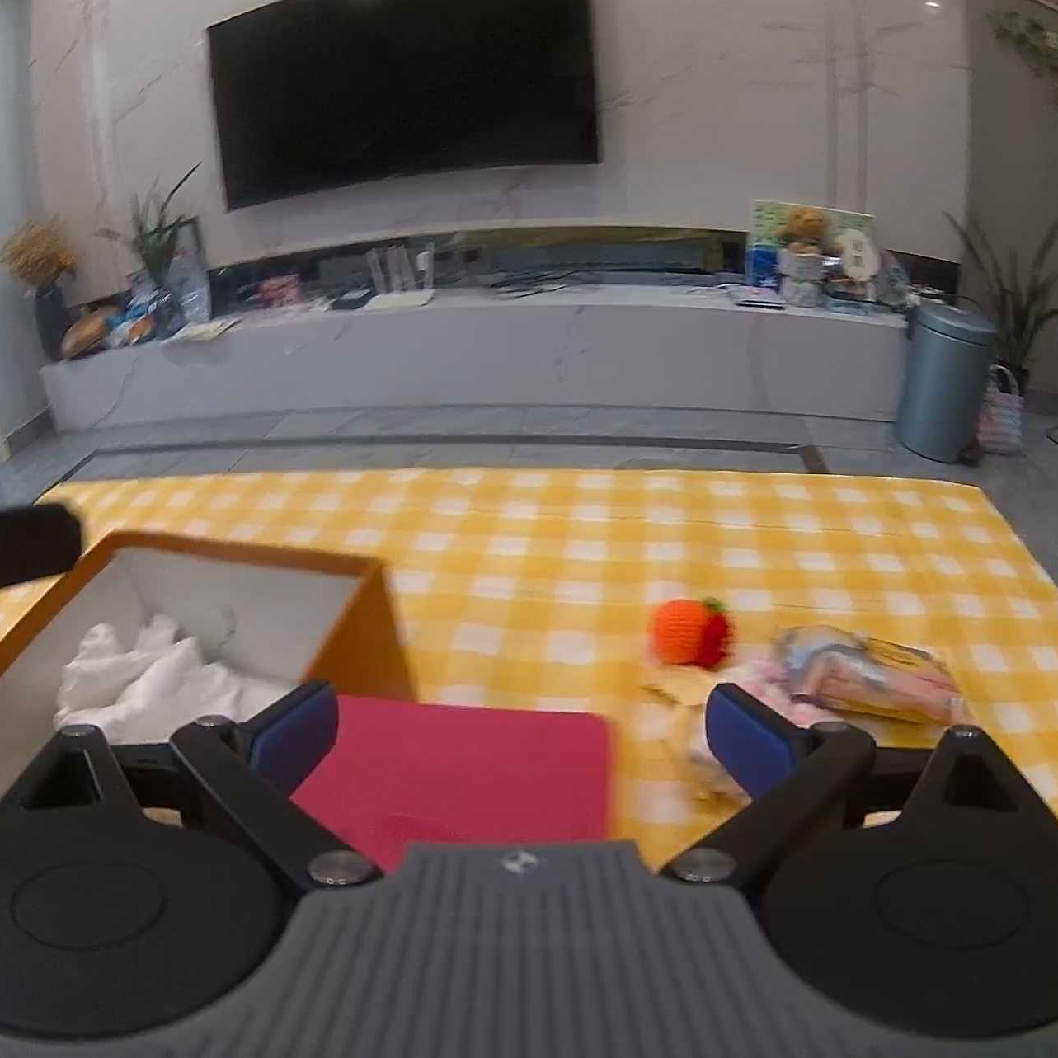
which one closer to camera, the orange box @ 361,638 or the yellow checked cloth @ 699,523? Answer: I'd say the orange box.
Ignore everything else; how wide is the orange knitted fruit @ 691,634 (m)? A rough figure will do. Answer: About 0.05 metres.
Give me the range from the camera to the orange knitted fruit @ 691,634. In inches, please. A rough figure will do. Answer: The depth is 14 inches.
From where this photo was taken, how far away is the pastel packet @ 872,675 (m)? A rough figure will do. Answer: The pastel packet @ 872,675 sits about 0.29 metres away.
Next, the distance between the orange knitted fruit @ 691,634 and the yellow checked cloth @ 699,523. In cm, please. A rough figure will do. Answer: Close to 16 centimetres.
